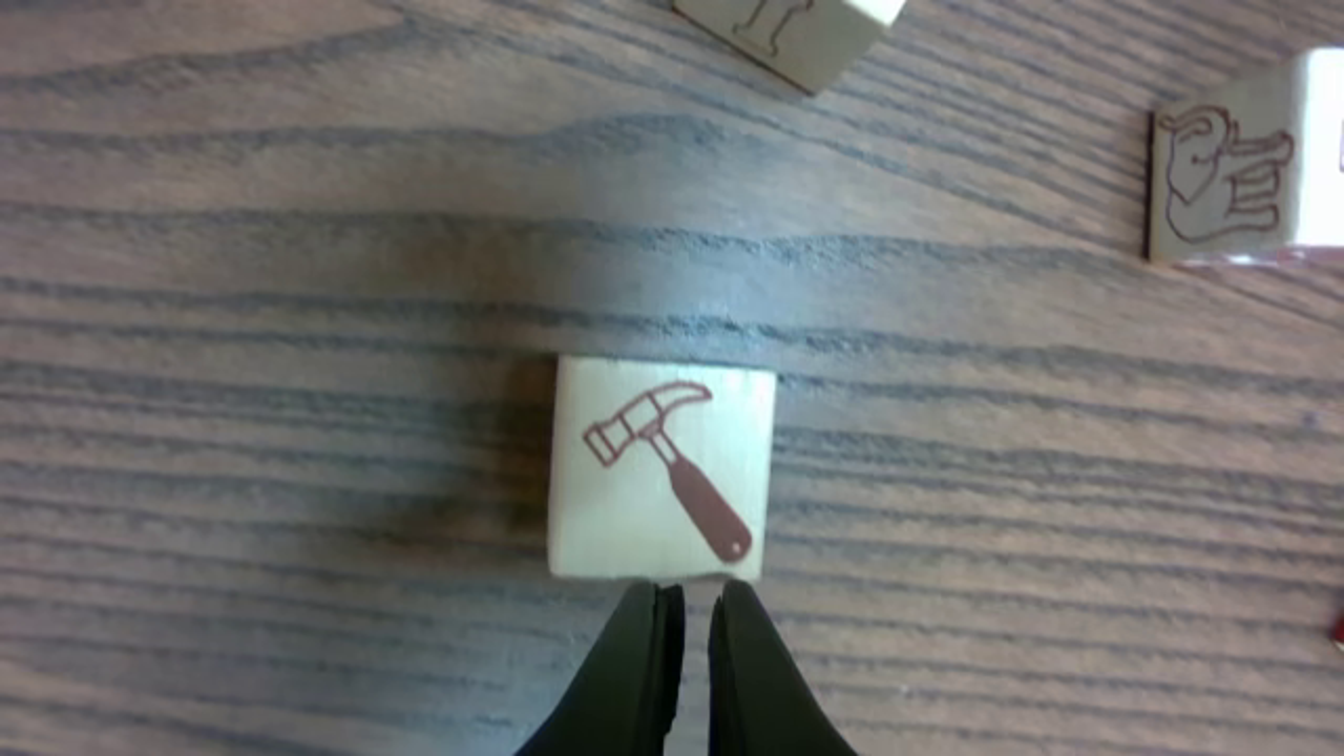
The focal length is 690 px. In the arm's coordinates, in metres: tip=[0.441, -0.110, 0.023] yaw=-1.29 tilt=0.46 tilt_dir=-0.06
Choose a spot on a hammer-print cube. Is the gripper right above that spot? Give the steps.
Hammer-print cube: pixel (660, 467)
Going straight down, the gripper lands at: (642, 559)
Gap right in the image ≈ -0.001 m
Gap up in the image ≈ 0.021 m
Image right, in the arm's axes = (cos(yaw), sin(yaw)) = (cos(-1.29), sin(-1.29)) = (0.277, -0.961)
Image up, in the arm's axes = (-sin(yaw), cos(yaw)) = (0.961, 0.277)
Move = gap right × image right + gap up × image up = -0.001 × (0.277, -0.961) + 0.021 × (0.961, 0.277) = (0.020, 0.007) m
Target = tip + move = (0.441, -0.110) + (0.020, 0.007) = (0.461, -0.103) m
Length of the move = √(0.020² + 0.007²) = 0.021 m
Lined up (within 0.02 m)? 0.021 ≥ 0.02, so no
